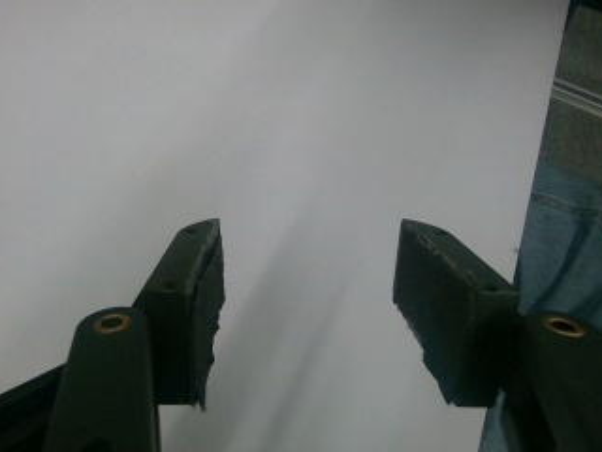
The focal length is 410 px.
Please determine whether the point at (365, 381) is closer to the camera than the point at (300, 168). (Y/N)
Y.
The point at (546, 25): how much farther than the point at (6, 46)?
7.9 cm.
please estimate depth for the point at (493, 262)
21.5 cm.
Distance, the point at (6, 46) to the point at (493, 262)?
30.9 cm.
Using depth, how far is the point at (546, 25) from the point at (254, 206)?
27.3 cm.
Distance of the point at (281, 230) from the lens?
20.6 cm.
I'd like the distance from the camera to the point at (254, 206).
21.1 cm.
